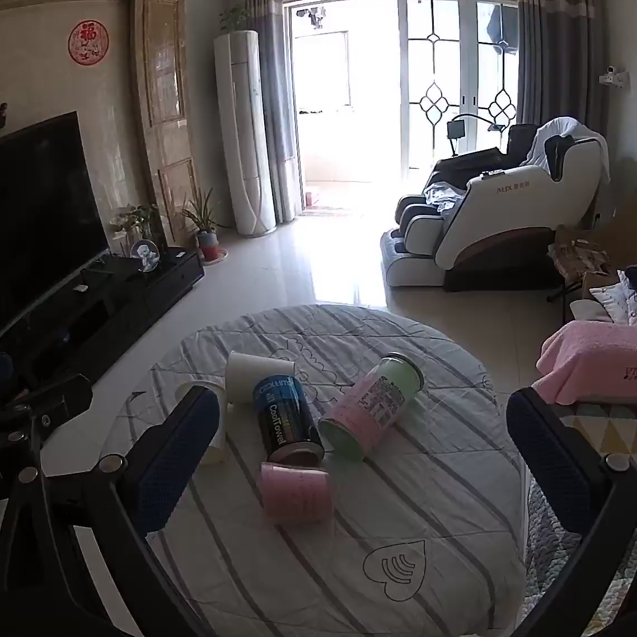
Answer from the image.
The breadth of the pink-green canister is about 6.2 centimetres.
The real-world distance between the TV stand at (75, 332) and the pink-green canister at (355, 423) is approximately 174.1 centimetres.
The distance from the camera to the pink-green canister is 35.0 centimetres.
